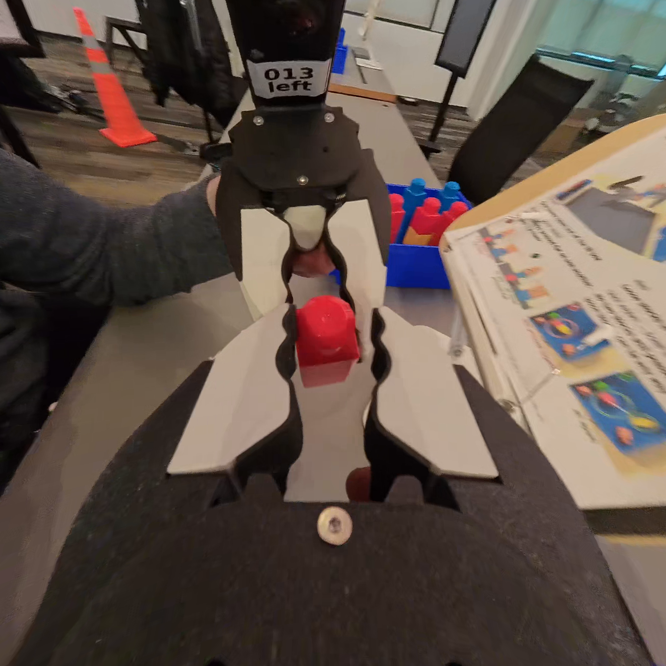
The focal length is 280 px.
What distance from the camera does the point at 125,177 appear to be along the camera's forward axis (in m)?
1.985

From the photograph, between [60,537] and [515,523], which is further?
[60,537]

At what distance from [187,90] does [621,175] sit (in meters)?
2.397

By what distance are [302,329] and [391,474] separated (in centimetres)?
7.2

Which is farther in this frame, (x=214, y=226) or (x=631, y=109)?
(x=631, y=109)

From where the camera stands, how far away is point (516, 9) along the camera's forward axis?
341.9 cm

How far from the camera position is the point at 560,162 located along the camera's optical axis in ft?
1.017

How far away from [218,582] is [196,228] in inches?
12.87

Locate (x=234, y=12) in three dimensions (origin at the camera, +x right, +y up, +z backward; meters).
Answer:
(-0.035, 0.114, -0.100)

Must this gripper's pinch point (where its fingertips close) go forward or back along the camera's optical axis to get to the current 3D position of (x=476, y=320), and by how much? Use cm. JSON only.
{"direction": "forward", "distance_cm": 10.8}

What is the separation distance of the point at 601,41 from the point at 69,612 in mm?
6366

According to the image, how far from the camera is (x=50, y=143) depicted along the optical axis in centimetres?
210.4

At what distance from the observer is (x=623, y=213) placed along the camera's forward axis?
240mm

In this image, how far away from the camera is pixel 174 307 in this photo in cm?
43.2

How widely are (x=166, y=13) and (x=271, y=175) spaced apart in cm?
235.3

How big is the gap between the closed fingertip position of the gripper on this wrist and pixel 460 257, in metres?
0.224

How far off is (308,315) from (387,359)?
0.151 ft

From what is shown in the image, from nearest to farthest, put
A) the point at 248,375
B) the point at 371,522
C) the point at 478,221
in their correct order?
the point at 371,522 → the point at 248,375 → the point at 478,221

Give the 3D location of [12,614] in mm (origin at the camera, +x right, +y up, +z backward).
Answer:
(-255, -224, -222)

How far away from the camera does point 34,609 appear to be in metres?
0.226

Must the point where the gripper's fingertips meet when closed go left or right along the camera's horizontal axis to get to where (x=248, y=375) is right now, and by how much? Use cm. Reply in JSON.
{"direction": "left", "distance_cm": 2.7}

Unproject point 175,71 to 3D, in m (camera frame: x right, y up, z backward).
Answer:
(-0.974, 1.619, -1.730)

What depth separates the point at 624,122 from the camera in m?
4.097

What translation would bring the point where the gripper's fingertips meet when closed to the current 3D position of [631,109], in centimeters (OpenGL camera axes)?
(431.8, 321.9, -390.1)

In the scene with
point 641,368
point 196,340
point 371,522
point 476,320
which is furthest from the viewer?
point 196,340

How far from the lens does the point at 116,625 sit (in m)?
0.038

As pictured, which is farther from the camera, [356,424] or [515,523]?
[356,424]
